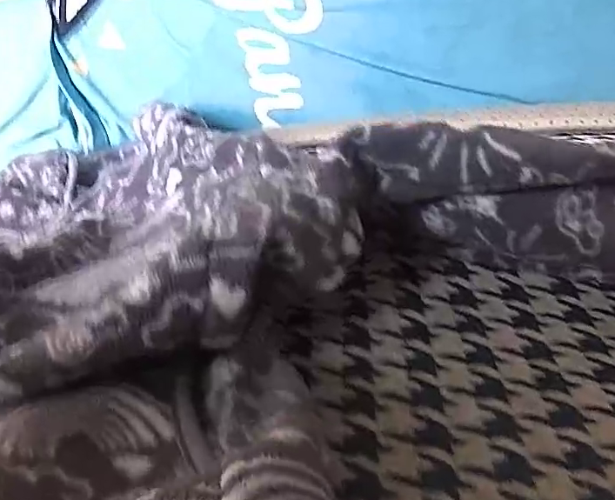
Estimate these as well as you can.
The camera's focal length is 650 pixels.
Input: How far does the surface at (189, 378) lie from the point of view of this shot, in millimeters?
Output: 219 millimeters.
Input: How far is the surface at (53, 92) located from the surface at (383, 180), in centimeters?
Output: 35.7 centimeters.
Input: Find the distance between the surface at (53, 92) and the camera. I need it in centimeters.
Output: 49.6 centimeters.
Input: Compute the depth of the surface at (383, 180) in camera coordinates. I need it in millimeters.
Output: 249 millimeters.
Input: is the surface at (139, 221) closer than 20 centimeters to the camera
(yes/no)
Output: No.
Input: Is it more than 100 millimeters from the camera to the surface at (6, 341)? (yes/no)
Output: Yes.
